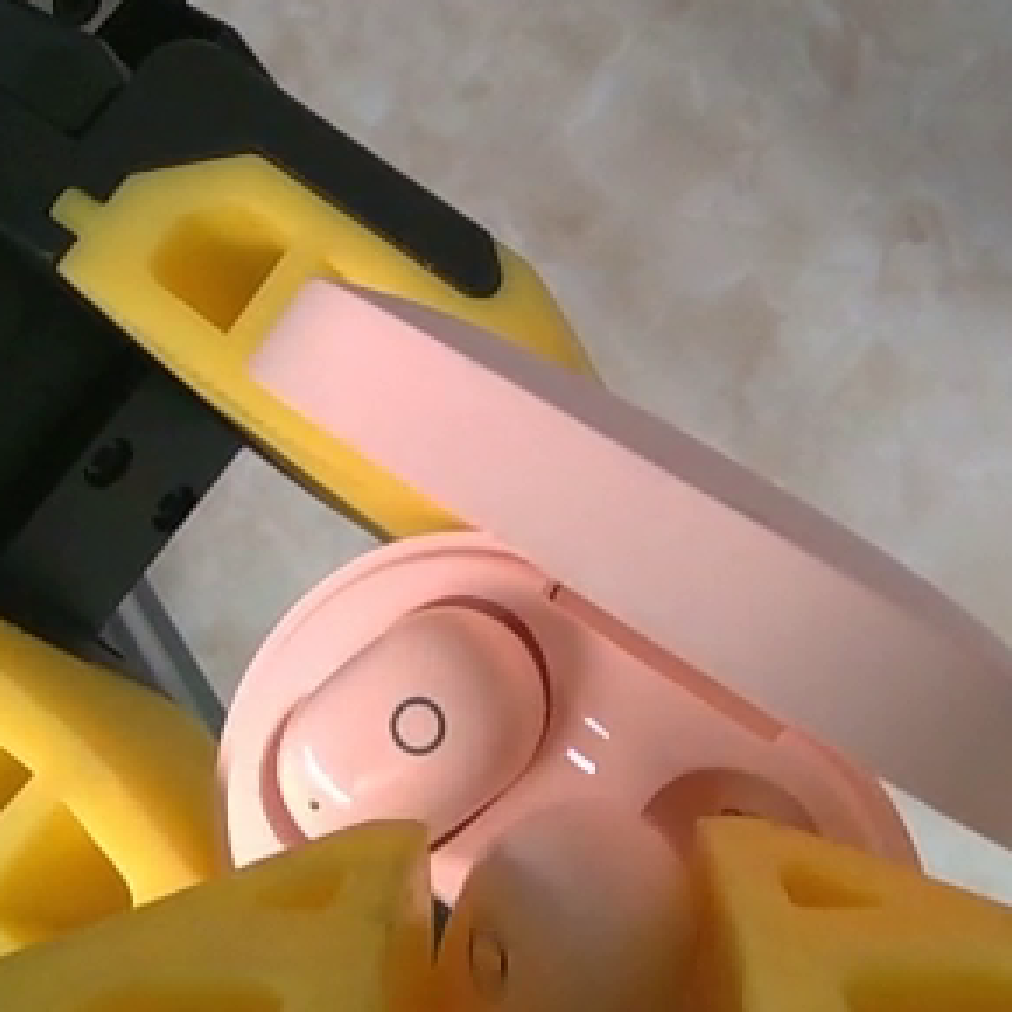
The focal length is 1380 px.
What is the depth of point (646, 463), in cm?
7.0
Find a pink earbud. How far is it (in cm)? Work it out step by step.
Location: (428, 719)
Edge pixels: (298, 828), (528, 644)
Size in the image = √((528 - 298)² + (828 - 644)²) = 295 px
Physical size ≈ 2.2 cm
Distance = focal length · physical size / size in the image = 1380 · 2.2 / 295 = 10.3 cm
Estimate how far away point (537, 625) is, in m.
0.105
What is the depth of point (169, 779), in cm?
11.5
